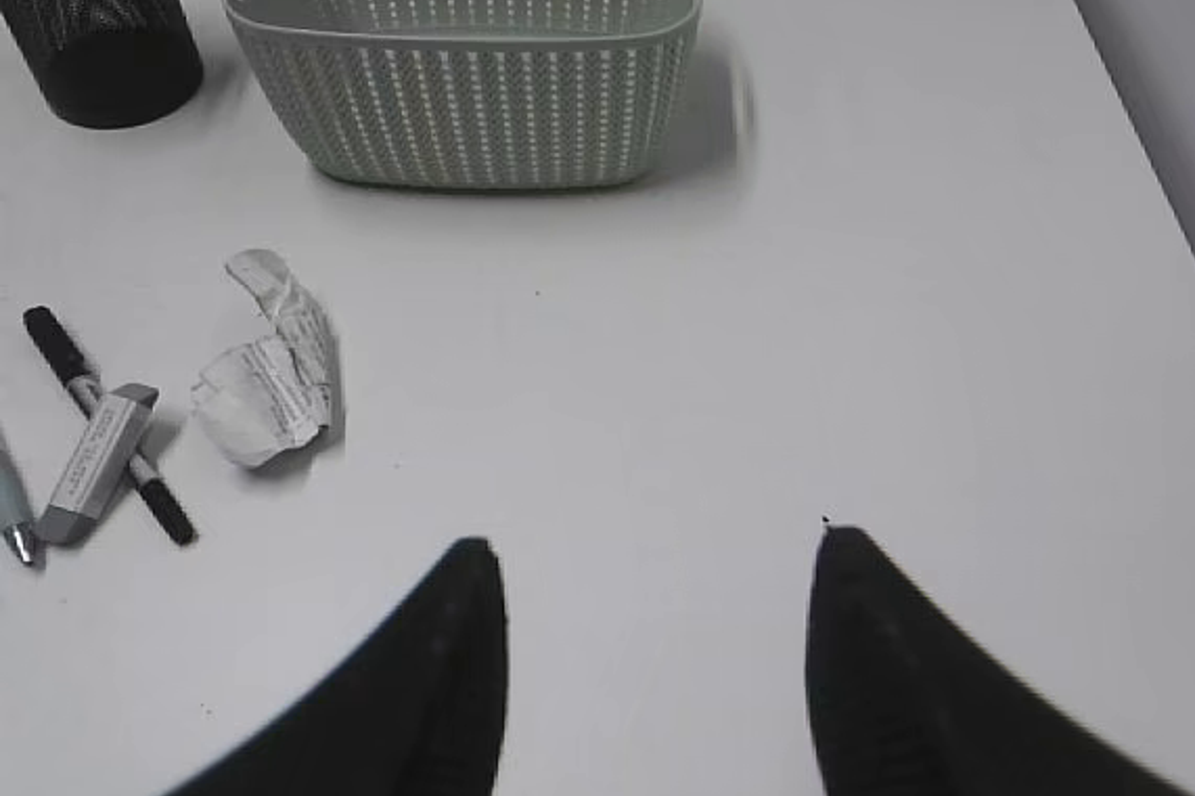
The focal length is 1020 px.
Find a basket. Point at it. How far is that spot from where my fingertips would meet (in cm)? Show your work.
Where the fingertips would meet: pixel (665, 612), depth: about 12.1 cm
Basket: pixel (425, 59), depth: about 41.6 cm
Forward = object depth - fingertip depth = 41.6 - 12.1 = 29.5 cm
Right of the fingertips: about -9.9 cm
Down from the fingertips: about -16.1 cm
Total distance = sqrt(forward^2 + right^2 + down^2) = sqrt(29.5^2 + (-9.9)^2 + (-16.1)^2) = 35.0 cm
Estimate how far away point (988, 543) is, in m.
0.377
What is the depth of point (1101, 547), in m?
0.378
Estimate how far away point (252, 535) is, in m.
0.371
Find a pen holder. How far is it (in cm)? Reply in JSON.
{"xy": [95, 17], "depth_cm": 46.9}
